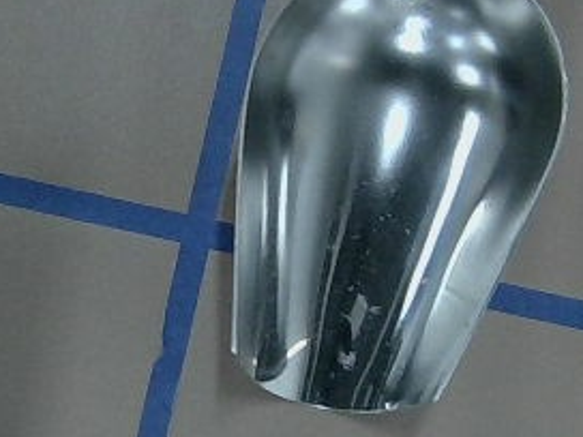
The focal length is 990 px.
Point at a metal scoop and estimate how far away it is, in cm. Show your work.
Location: (404, 106)
Endpoints: (253, 73), (562, 117)
Size in pixels = √((562 - 253)² + (117 - 73)²) = 312 px
Physical size ≈ 9.4 cm
Depth = focal length × physical size / size in pixels = 990 × 9.4 / 312 = 29.8 cm
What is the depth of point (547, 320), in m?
0.339
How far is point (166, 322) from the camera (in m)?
0.333
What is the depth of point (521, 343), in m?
0.338
